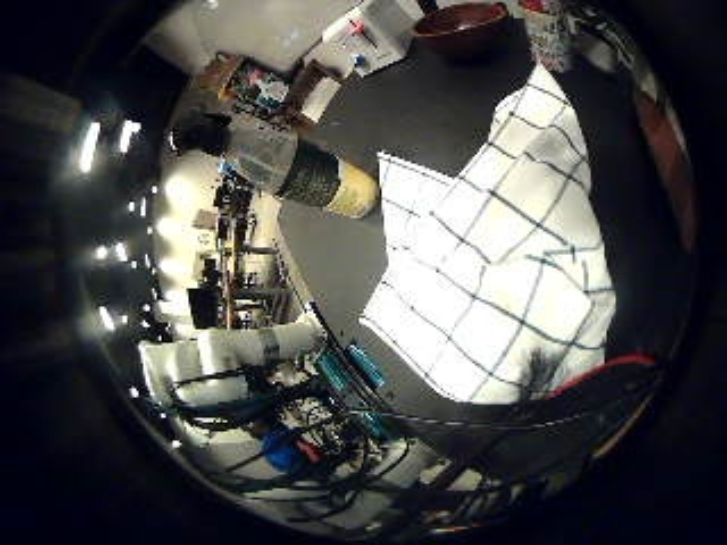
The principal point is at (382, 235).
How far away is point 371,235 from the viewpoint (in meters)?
0.270

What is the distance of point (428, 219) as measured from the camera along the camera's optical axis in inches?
7.83

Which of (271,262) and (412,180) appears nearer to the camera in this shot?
(412,180)

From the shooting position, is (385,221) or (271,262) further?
(271,262)

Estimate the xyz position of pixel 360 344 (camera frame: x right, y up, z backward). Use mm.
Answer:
(-45, -190, -246)

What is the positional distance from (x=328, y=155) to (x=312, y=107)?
0.875 meters

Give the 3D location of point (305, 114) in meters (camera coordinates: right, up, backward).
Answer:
(-0.465, 0.649, -0.794)

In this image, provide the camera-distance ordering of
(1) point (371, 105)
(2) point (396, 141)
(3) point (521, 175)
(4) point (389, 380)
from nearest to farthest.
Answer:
(3) point (521, 175), (4) point (389, 380), (2) point (396, 141), (1) point (371, 105)

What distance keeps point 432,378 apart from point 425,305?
88mm

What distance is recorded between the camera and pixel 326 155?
19.4 cm

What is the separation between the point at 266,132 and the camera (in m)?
0.136

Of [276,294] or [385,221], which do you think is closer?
[385,221]

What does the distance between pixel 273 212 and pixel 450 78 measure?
3.234 meters

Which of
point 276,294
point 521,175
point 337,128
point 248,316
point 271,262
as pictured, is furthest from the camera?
point 248,316

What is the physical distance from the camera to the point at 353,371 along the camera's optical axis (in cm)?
33.2

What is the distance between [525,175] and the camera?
0.127 meters

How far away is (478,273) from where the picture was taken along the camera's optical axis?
149 millimetres

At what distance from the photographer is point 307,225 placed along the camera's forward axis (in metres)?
0.389

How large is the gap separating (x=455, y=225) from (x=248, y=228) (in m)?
4.475

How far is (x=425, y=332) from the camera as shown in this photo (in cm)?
16.8

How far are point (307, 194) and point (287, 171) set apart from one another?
0.128 feet

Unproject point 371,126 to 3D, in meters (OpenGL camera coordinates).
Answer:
(-0.034, 0.216, -0.324)

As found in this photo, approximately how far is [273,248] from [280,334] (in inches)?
93.88
